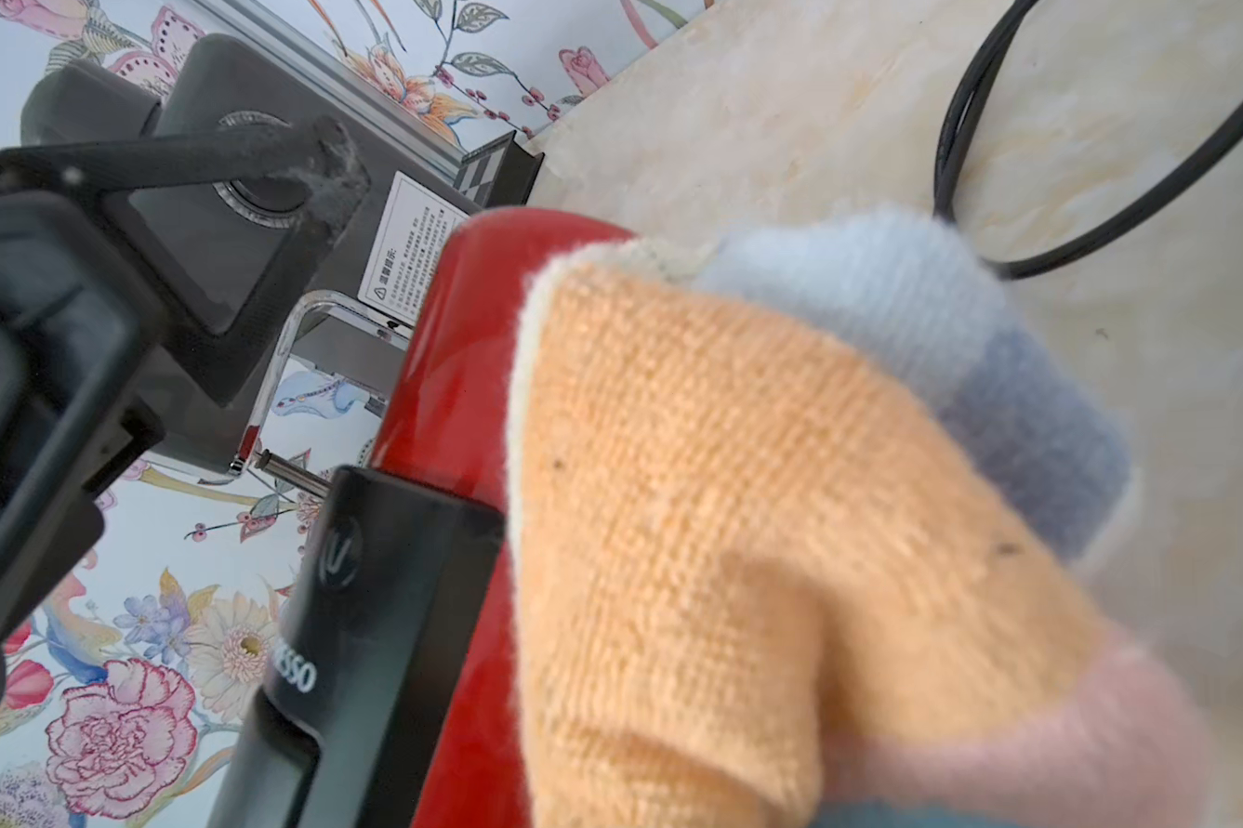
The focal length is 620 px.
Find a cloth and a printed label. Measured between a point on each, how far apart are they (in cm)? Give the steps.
Cloth: at (769, 463), depth ≈ 5.5 cm
Printed label: at (416, 227), depth ≈ 38.9 cm
Difference across the image ≈ 21.6 cm
Depth difference = 38.9 - 5.5 = 33.4 cm
Straight-line distance = sqrt(difference across the image^2 + depth difference^2) = sqrt(21.6^2 + 33.4^2) = 39.8 cm
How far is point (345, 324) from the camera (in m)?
0.38
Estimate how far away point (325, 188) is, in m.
0.15
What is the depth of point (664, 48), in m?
0.53
